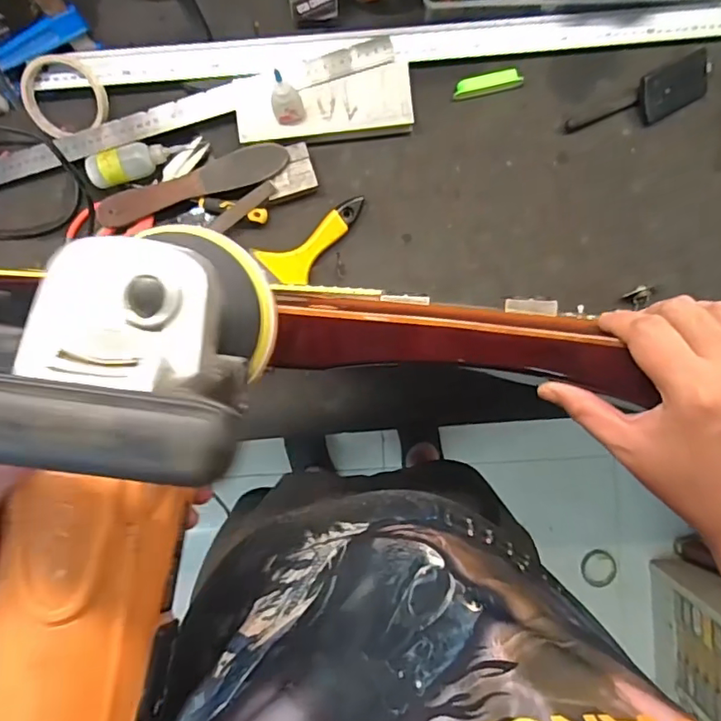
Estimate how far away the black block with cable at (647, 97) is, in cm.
61.7
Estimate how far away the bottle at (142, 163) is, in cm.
61.9
